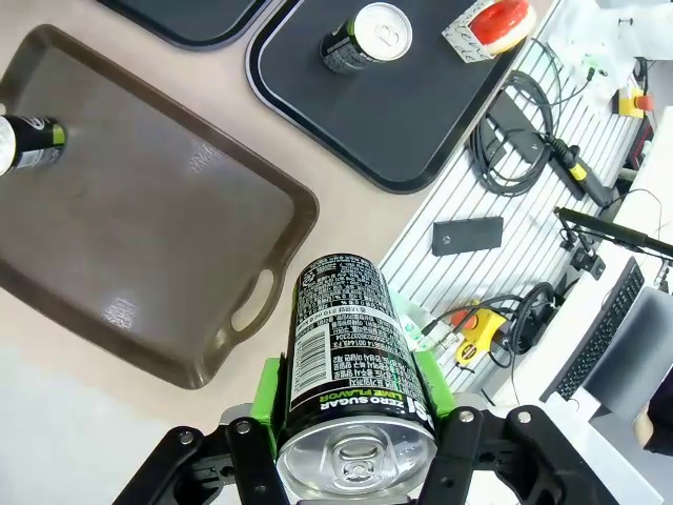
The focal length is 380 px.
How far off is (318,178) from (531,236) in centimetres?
54.6

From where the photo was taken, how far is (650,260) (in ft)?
2.79

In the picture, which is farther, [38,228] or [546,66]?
[546,66]

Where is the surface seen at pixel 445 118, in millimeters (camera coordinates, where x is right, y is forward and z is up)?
(135, 438, 172)

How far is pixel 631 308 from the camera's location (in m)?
0.87

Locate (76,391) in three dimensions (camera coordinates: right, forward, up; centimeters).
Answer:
(-35.6, 41.3, -18.4)

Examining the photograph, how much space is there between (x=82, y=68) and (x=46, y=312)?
0.907 ft

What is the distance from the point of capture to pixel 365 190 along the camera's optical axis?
442 millimetres

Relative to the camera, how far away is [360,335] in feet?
0.43

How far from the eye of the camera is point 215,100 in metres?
0.36

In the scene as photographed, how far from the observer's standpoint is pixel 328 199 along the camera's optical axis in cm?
43.3

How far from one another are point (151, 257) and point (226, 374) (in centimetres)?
18.3

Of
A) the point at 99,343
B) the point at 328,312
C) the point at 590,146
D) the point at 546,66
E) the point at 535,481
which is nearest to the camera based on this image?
the point at 535,481

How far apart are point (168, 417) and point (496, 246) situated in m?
0.65

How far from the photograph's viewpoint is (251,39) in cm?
34.5

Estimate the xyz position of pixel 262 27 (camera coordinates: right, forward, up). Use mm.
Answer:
(-78, 345, 241)

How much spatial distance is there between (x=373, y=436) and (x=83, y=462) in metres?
0.61

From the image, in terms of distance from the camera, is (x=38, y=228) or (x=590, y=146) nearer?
(x=38, y=228)

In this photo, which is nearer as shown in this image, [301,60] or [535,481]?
[535,481]

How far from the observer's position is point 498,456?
99 millimetres

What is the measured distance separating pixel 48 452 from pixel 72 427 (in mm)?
99

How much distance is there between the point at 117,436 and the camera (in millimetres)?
454

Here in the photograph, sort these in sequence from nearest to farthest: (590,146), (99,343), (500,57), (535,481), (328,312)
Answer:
(535,481) < (328,312) < (99,343) < (500,57) < (590,146)
